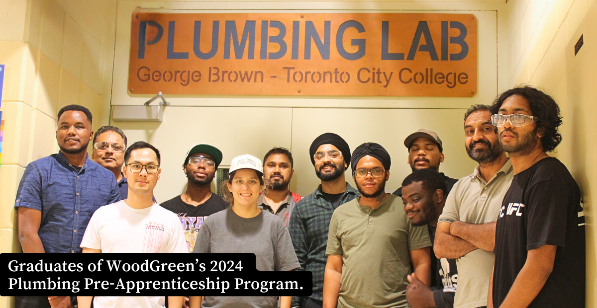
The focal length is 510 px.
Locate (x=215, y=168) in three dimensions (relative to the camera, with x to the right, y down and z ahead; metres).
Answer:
(-0.63, 0.11, 3.83)

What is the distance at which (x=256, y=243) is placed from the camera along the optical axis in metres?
2.85

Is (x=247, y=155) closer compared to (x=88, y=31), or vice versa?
(x=247, y=155)

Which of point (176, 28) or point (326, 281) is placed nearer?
point (326, 281)

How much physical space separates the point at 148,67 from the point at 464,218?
3.04m

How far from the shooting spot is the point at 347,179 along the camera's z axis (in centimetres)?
410

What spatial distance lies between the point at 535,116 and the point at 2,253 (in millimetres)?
3128

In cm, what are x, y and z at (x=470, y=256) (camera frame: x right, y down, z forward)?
(85, 51, 251)

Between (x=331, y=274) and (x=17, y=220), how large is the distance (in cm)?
204

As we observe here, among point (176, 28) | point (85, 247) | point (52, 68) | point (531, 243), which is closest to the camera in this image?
point (531, 243)

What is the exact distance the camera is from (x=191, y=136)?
4.31 meters

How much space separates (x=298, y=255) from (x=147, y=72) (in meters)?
2.24

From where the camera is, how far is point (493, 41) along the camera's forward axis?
4.25 m

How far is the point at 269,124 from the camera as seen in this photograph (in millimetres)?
4289

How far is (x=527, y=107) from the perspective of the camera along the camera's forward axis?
2.27m

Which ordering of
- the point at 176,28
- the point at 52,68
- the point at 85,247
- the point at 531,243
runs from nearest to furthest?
1. the point at 531,243
2. the point at 85,247
3. the point at 52,68
4. the point at 176,28

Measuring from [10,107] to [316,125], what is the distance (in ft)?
7.38

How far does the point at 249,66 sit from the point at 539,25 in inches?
89.3

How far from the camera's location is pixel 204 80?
4.36 m

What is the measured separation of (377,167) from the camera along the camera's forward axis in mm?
3176

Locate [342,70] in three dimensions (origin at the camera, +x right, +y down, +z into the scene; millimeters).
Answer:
(373, -705, 4297)

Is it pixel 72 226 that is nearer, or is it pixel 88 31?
pixel 72 226

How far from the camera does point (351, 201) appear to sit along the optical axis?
10.5ft
